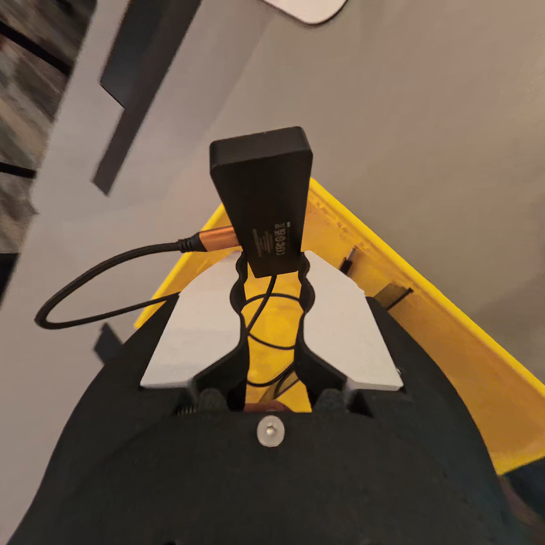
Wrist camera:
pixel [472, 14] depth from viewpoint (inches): 7.7
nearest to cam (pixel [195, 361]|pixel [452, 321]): pixel [195, 361]
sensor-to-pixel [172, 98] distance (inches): 12.3
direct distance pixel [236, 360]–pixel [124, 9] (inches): 20.5
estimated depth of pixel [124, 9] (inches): 12.9
